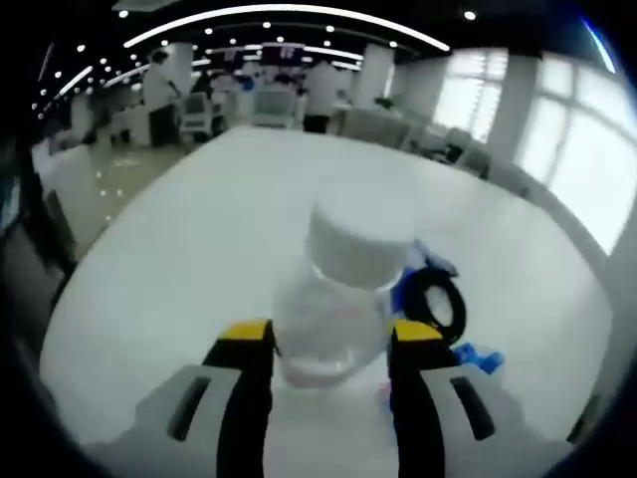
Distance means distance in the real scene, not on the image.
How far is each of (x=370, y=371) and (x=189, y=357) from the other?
0.241 m

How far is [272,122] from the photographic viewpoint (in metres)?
1.213

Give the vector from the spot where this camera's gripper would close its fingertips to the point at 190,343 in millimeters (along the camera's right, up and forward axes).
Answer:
(-186, -99, 94)

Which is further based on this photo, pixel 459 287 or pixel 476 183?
pixel 476 183

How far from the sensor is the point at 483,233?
21.37 inches

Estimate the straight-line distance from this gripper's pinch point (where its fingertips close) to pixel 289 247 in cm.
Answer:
29.2

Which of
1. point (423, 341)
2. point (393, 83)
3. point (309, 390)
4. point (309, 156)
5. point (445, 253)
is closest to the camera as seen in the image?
point (423, 341)

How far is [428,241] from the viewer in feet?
1.567

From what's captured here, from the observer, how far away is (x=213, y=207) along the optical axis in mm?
488

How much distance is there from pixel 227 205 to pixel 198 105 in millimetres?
2135

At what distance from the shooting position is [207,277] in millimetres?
316

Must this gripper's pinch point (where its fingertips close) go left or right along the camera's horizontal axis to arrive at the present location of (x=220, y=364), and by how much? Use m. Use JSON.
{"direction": "left", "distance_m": 0.040}

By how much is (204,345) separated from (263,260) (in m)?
0.185

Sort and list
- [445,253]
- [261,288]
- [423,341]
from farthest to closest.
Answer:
[445,253], [261,288], [423,341]

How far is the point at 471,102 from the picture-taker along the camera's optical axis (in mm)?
1571

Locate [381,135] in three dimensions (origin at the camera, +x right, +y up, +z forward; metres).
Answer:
(0.425, 0.765, 1.487)

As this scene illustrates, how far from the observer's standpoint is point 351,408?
0.609 feet

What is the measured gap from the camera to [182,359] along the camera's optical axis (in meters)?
0.195

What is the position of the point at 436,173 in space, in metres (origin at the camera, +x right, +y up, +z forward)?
(0.571, 0.315, 0.970)

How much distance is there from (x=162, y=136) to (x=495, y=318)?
2551mm

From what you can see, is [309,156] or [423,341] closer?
[423,341]

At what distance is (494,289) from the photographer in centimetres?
35.8

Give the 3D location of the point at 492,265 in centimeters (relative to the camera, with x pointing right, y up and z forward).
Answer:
(43.2, -8.2, 42.6)

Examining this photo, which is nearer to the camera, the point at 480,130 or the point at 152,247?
the point at 152,247

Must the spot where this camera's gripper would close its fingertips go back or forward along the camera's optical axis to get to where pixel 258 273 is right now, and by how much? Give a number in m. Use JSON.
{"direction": "forward", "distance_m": 0.219}

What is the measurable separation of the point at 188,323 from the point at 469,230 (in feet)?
2.371

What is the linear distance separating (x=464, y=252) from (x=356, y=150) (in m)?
0.808
